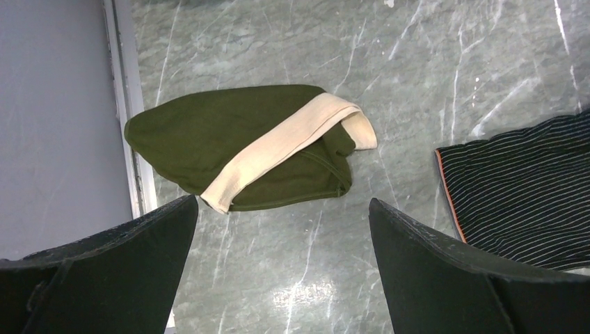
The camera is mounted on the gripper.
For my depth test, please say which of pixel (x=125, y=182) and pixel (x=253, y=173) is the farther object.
pixel (x=125, y=182)
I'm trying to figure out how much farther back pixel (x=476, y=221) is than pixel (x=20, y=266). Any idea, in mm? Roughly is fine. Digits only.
259
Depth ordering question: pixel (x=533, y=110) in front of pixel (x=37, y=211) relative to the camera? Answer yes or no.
no
